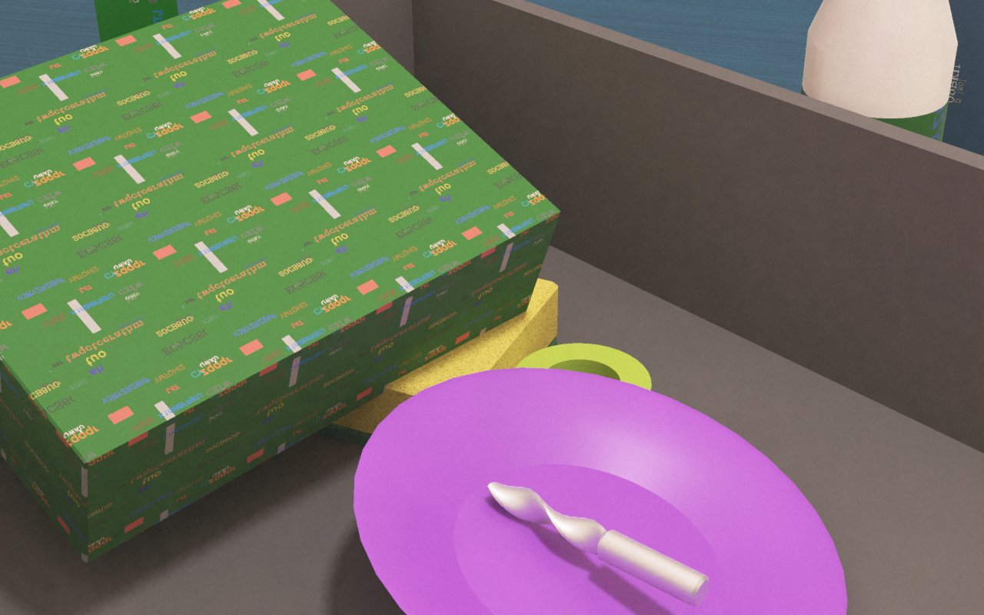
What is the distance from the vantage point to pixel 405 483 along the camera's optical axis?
0.50 metres

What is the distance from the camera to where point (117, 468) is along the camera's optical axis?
467 mm

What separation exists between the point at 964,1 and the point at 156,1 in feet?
1.20

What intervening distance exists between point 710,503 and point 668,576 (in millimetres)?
70

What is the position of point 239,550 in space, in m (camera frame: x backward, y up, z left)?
(-0.535, -0.089, 0.092)

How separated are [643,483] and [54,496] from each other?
0.21 metres

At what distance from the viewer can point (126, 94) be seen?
22.13 inches

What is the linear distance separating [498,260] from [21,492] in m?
0.20

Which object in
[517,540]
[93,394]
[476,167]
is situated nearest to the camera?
[93,394]

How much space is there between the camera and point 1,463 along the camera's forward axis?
0.58m

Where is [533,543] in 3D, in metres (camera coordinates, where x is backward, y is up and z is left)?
(-0.506, -0.081, -0.014)

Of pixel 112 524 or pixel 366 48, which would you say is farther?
pixel 366 48

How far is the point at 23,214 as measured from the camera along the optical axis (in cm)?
51.2

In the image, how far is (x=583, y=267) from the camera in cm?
71.4

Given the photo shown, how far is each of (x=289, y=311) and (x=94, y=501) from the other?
9.2 cm

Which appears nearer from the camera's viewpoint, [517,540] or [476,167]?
[517,540]

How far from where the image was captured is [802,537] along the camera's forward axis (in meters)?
0.52

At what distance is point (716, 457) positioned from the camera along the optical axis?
550 millimetres

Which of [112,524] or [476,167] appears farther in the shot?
[476,167]

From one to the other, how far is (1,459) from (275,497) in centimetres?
11.5

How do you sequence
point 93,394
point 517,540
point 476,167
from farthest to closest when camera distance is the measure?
point 476,167
point 517,540
point 93,394

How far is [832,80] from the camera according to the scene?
23.31 inches

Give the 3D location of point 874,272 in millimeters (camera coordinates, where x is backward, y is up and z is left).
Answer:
(-590, 14, -154)
